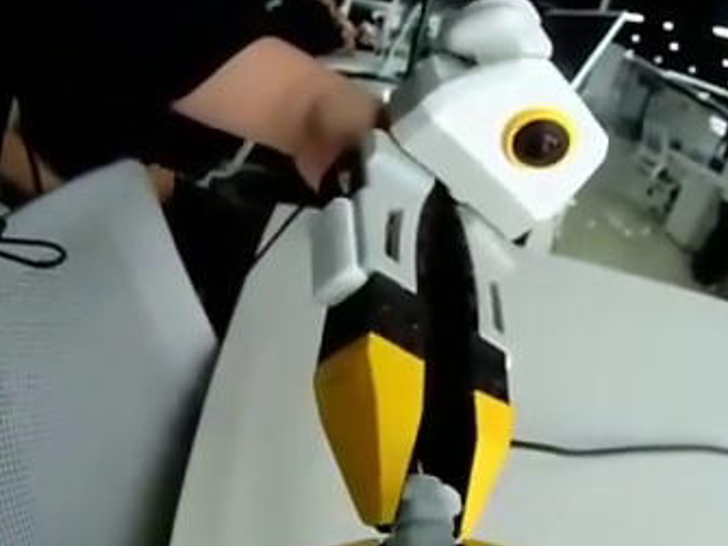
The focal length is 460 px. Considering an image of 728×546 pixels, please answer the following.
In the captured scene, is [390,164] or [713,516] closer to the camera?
[390,164]

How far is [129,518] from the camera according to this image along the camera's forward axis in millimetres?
228

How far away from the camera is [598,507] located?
0.289 metres

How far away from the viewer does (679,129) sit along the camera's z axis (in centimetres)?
412.4

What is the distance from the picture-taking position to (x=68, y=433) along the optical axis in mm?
212

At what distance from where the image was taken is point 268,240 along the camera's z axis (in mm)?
537

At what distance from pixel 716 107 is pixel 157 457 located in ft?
18.824

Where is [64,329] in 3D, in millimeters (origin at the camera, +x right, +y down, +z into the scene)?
(-179, 28, 231)

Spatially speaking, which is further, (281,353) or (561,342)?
(561,342)

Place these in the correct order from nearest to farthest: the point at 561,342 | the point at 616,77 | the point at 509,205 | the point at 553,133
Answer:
the point at 553,133
the point at 509,205
the point at 561,342
the point at 616,77

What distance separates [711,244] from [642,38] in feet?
9.598

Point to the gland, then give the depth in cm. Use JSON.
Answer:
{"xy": [427, 527], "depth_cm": 10.3}

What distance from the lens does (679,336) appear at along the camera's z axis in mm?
551

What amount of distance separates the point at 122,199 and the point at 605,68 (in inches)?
222.41

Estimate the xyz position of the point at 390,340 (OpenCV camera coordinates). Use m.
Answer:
(0.007, 0.018, 0.126)

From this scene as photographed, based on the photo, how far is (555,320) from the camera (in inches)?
20.15

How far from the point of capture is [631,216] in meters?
3.627

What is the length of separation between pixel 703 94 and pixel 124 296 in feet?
19.140
